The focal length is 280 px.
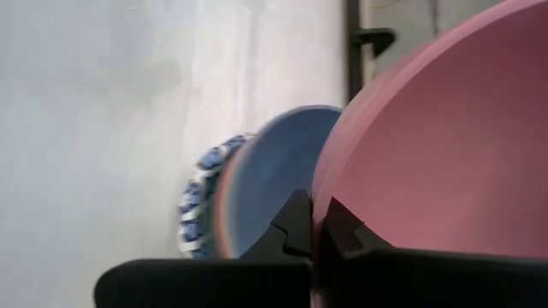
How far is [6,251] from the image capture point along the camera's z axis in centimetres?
23.3

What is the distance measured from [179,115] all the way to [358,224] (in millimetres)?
284

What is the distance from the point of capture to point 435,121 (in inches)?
4.52

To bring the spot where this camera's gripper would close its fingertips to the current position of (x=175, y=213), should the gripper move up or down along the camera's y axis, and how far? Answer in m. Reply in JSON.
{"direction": "down", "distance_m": 0.042}

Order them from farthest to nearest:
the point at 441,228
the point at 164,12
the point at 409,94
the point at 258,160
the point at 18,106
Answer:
the point at 164,12, the point at 18,106, the point at 258,160, the point at 441,228, the point at 409,94

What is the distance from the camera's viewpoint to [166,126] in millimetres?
309

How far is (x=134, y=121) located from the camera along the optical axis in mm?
298

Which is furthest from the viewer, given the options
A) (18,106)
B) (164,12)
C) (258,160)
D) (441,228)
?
(164,12)

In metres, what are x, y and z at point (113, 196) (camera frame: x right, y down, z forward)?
(-0.161, 0.040, 0.273)

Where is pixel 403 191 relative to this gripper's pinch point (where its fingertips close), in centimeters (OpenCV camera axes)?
(4.7, -0.2, 1.6)

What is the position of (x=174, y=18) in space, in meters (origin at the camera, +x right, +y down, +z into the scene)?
(-0.129, -0.173, 0.347)

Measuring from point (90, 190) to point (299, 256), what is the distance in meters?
0.278

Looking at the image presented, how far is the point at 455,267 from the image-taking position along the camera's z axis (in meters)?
0.035

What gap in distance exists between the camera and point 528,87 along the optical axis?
0.112 metres

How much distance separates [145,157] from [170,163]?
2.6cm

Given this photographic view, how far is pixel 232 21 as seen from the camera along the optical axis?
377 mm

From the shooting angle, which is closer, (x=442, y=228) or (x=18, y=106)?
(x=442, y=228)

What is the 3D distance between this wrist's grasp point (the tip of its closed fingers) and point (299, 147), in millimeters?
115

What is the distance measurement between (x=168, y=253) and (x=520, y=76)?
0.295 metres

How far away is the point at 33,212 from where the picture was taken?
0.247 metres

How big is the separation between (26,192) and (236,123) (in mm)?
213

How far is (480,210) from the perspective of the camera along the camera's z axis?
136 mm

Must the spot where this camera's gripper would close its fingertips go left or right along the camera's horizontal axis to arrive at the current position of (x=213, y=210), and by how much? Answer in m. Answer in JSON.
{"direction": "left", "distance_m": 0.066}

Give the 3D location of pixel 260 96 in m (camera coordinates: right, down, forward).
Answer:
(-0.020, -0.078, 0.362)

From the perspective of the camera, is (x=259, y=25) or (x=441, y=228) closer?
(x=441, y=228)

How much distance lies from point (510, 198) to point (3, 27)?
1.436 ft

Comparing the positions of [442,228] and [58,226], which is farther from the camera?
[58,226]
